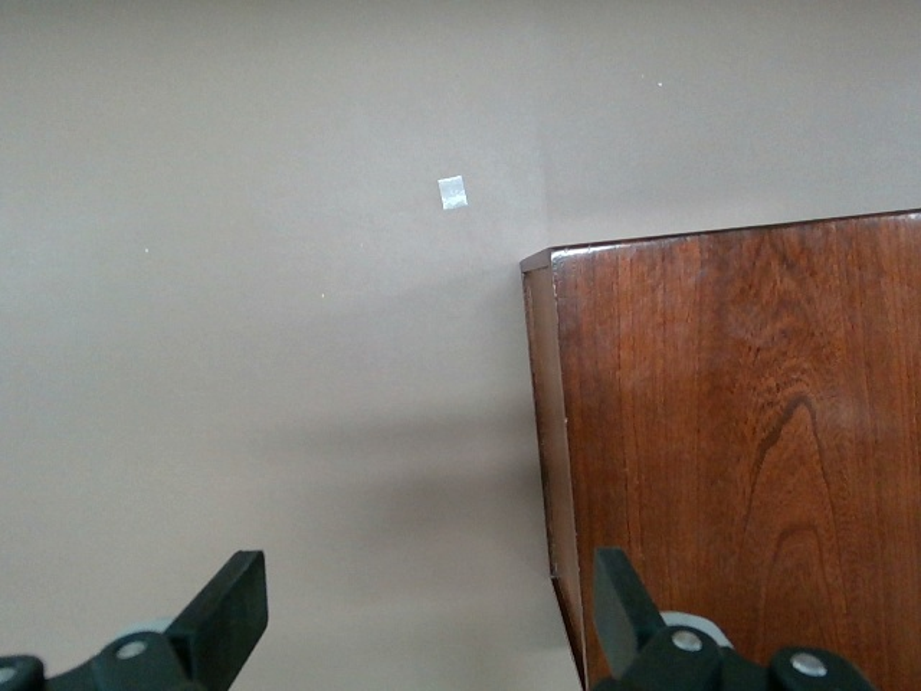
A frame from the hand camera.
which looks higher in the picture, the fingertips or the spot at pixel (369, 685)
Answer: The fingertips.
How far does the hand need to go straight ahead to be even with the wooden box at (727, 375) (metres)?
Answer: 0.203 metres.
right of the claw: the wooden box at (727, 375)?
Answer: Yes.
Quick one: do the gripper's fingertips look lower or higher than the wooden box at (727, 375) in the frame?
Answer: Lower.
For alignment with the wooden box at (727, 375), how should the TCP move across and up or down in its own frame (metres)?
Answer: Right by 0.182 metres, up by 0.029 metres.
